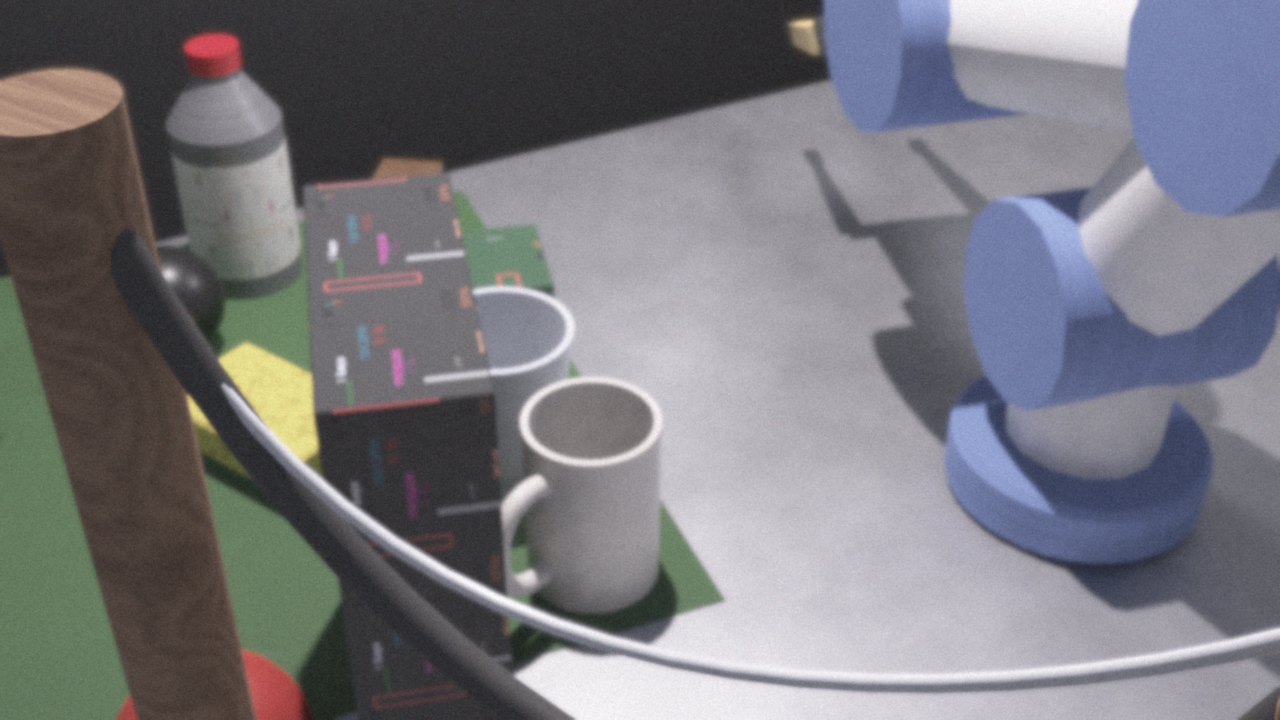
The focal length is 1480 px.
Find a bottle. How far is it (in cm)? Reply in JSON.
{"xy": [234, 174], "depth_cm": 88.4}
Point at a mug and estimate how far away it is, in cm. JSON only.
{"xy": [588, 501], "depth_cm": 67.5}
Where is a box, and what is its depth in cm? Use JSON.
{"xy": [406, 421], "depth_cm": 49.6}
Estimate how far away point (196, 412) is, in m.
0.793
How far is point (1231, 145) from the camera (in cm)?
53.3
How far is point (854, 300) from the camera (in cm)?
94.3
